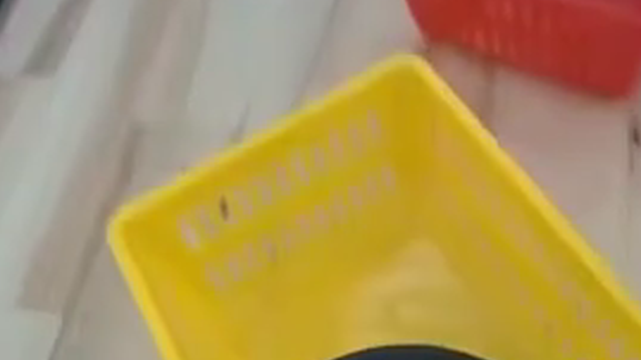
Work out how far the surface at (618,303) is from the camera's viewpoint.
~19.1 cm.
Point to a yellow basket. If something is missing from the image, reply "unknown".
(377,251)
